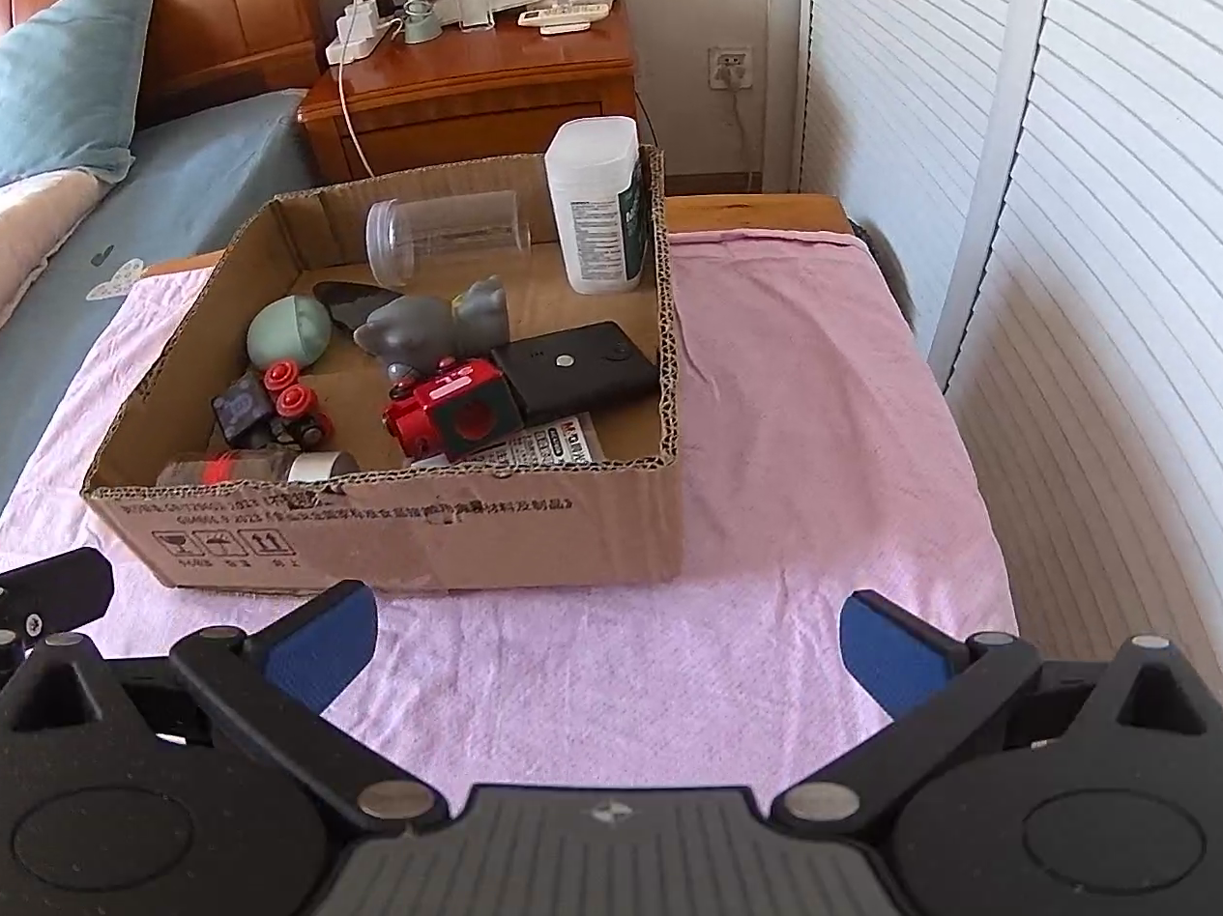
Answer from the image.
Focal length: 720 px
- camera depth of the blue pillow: 75.1 cm.
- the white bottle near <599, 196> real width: 5.1 cm.
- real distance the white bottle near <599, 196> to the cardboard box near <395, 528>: 19.7 cm.
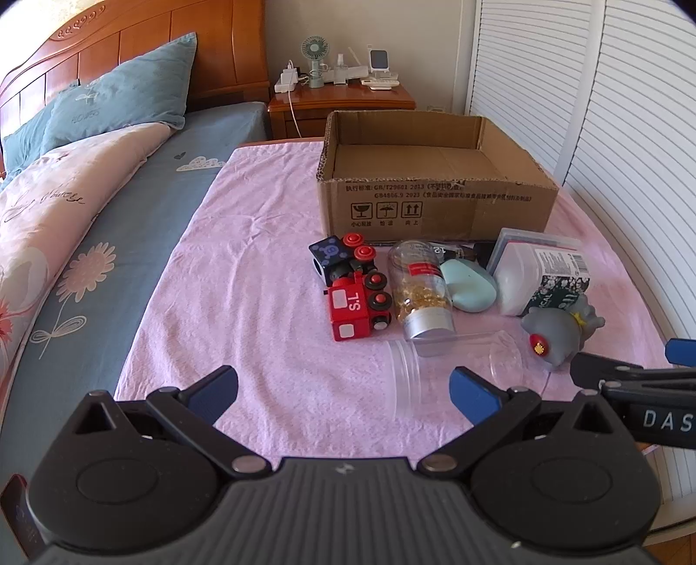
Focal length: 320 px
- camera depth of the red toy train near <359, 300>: 25.2 cm.
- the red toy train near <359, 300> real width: 5.1 cm.
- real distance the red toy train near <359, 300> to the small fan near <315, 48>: 111.8 cm.
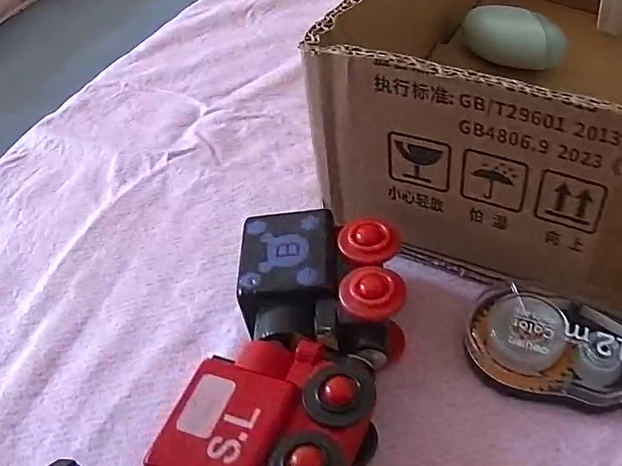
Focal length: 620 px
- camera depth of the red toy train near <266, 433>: 15.3 cm.
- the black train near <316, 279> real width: 5.0 cm.
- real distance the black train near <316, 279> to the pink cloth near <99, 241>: 10.8 cm.
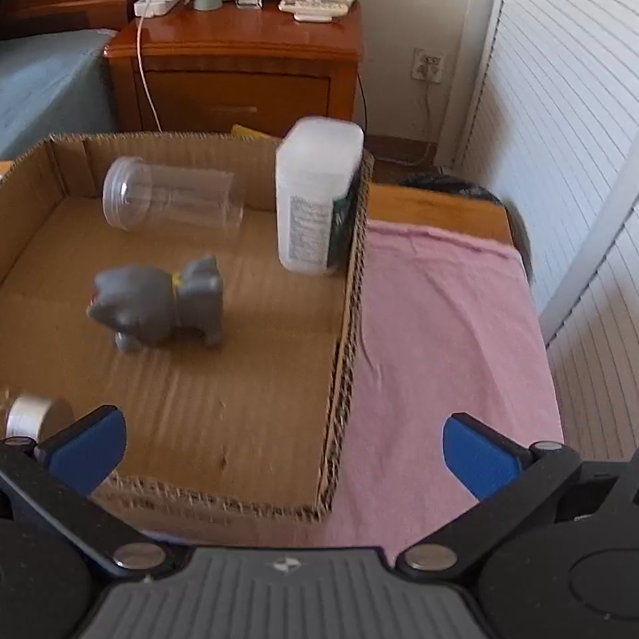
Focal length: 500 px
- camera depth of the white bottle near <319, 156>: 27.6 cm.
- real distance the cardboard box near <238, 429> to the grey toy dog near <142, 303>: 8.2 cm.
